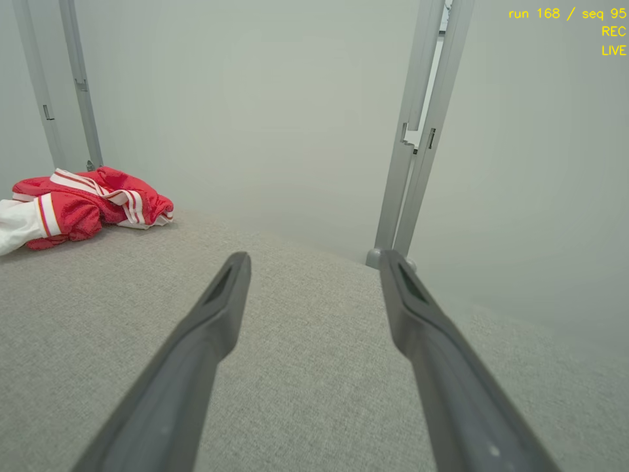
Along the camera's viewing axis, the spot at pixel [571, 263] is 21.5 in out.
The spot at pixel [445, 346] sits 2.9 in from the camera.
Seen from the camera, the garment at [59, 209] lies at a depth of 14.0 in.
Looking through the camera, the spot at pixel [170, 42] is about 30.5 in away.
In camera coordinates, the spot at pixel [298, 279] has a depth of 14.0 in.
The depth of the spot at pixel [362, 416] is 8.5 in.
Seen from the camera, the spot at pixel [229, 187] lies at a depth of 33.7 in.
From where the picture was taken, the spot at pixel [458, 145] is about 22.3 in away.
